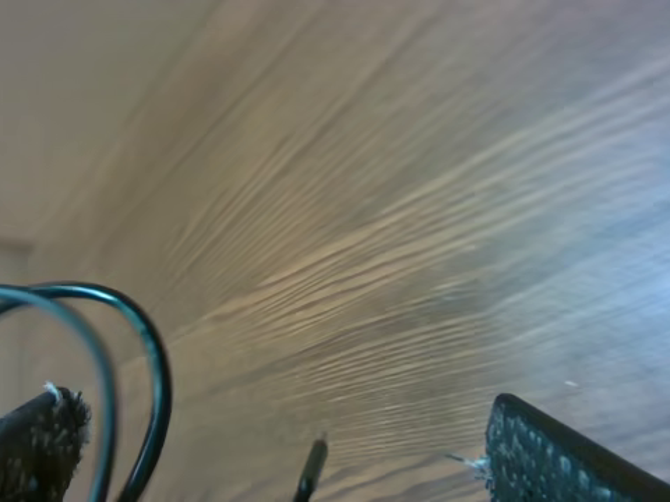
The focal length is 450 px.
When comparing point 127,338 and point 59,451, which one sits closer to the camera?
point 59,451

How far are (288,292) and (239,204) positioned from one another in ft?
0.391

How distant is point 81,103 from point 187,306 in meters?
0.377

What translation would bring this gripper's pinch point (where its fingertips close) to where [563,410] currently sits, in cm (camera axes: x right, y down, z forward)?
(12.6, 4.8, 14.9)

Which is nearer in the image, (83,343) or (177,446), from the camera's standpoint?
(177,446)

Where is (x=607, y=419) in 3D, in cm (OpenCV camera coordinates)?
(13.1, 8.1, 23.1)

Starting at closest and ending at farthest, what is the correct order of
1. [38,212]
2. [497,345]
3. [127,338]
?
[497,345], [127,338], [38,212]

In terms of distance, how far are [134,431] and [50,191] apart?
50.7cm

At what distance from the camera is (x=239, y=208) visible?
0.452 m

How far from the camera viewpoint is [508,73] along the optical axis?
0.287 m

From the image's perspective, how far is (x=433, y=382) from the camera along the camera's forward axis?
11.46 inches

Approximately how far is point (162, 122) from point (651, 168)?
21.55 inches

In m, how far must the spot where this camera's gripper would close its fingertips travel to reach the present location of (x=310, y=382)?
0.272

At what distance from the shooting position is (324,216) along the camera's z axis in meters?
0.373

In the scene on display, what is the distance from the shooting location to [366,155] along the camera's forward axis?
0.353m

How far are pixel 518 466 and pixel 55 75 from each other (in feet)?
2.301

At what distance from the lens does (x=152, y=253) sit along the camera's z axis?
56.2 centimetres

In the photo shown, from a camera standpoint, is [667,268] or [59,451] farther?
[667,268]

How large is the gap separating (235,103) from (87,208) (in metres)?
0.424

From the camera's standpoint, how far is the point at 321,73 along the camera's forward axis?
0.399 metres

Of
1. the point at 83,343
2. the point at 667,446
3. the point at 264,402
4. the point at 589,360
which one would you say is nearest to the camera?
the point at 667,446

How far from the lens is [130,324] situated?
22.70 inches

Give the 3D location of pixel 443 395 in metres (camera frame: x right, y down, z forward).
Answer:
(0.066, 0.089, 0.286)

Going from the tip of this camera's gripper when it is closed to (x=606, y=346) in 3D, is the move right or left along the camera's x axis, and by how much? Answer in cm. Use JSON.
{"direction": "right", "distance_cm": 14.2}

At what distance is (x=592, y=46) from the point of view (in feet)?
0.847

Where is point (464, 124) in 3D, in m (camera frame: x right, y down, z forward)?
(0.083, -0.082, 0.302)

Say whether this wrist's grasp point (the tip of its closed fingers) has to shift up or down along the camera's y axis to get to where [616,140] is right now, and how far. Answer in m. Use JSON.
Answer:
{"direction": "up", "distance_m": 0.091}
